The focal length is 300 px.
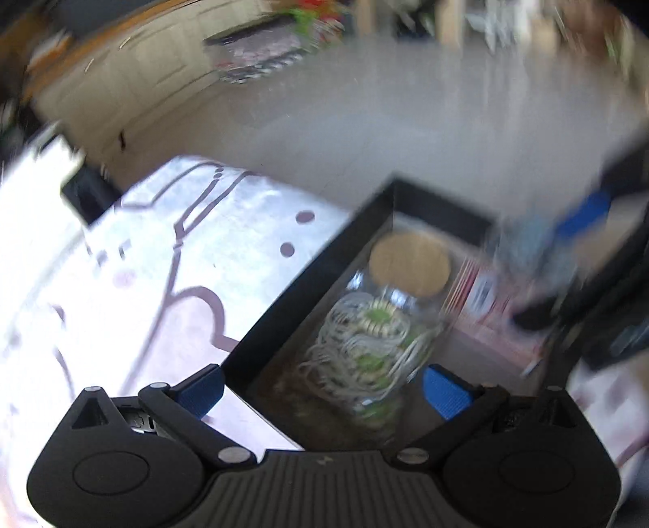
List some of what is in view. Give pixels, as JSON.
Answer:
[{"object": "bagged cord", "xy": [365, 349]}]

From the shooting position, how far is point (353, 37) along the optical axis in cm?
121.3

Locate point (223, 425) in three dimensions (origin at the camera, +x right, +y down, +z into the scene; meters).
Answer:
(-0.076, 0.097, 0.206)

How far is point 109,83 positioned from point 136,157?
1.228ft

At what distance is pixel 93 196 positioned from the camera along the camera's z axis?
34.8 cm

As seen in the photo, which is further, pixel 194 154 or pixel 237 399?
pixel 194 154

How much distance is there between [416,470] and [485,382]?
6.76 inches

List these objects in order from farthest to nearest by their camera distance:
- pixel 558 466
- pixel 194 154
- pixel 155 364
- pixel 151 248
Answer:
pixel 194 154 > pixel 151 248 > pixel 155 364 > pixel 558 466

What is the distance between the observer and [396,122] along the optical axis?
2.205 feet

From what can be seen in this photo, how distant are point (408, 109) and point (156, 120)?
1.005 meters

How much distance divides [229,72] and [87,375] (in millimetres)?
1254

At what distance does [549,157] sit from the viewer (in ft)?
1.822

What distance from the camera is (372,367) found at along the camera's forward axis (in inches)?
7.44

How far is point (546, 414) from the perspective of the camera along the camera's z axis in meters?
0.071

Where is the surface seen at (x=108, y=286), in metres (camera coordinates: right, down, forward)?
(-0.259, -0.013, 0.300)

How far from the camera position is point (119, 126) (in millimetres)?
861

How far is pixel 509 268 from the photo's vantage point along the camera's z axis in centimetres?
13.5

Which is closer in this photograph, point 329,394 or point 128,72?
point 329,394
